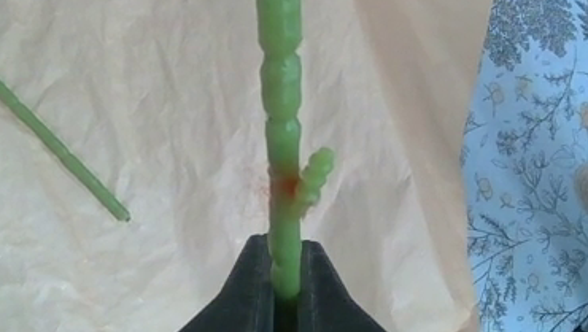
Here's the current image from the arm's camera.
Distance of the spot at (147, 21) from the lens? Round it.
around 33 centimetres
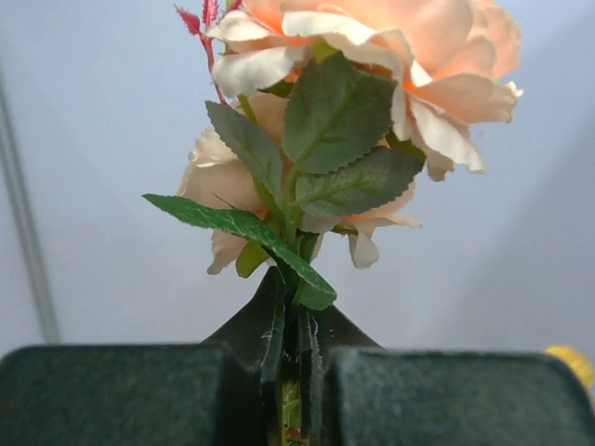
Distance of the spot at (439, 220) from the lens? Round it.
around 67 centimetres
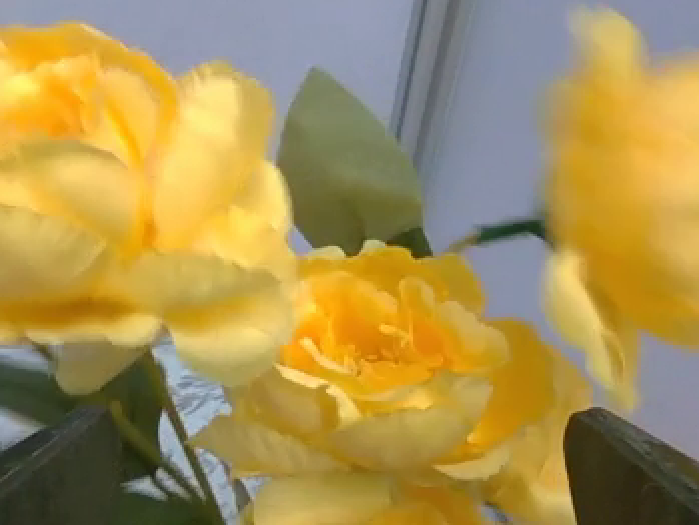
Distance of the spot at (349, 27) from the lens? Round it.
around 62 centimetres
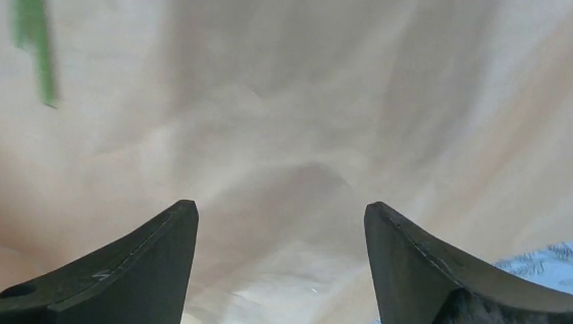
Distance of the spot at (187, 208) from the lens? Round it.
around 14 centimetres
